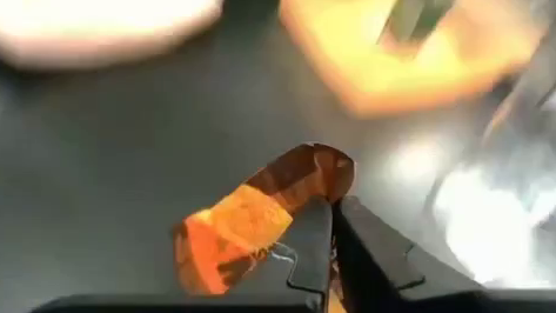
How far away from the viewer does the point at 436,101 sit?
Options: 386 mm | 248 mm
386 mm

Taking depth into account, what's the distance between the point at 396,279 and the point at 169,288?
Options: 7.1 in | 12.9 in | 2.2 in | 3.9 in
7.1 in

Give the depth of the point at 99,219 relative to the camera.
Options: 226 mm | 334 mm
226 mm

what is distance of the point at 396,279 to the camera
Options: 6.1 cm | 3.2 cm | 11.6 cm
6.1 cm

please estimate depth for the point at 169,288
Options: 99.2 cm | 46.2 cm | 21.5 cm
21.5 cm

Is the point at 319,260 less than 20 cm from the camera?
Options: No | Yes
Yes

